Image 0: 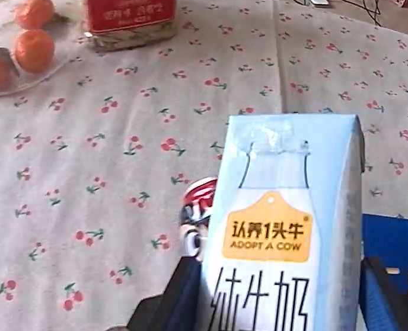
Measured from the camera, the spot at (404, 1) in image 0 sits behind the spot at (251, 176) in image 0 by 38.7 inches.
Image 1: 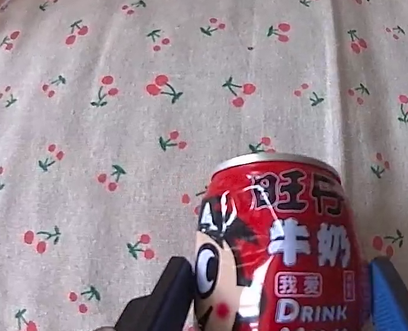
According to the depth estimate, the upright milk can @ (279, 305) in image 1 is 3.4 inches from the camera.
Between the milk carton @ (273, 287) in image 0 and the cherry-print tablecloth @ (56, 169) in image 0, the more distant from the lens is the cherry-print tablecloth.
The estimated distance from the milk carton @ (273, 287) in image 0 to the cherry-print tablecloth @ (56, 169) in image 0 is 7.9 inches.
